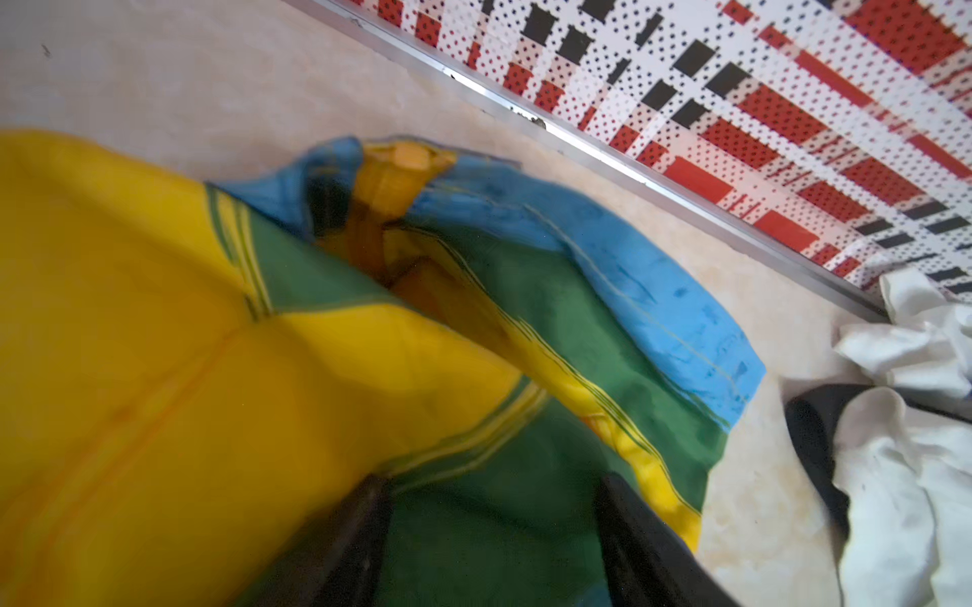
With 3 inches more along my pointing direction, would I still be short of the cloth at pixel (896, 348)? True or false? true
How far left or right should I steer the arm to line up with the cloth at pixel (896, 348)? The TCP must translate sideways to align with the cloth at pixel (896, 348), by 14 inches right.
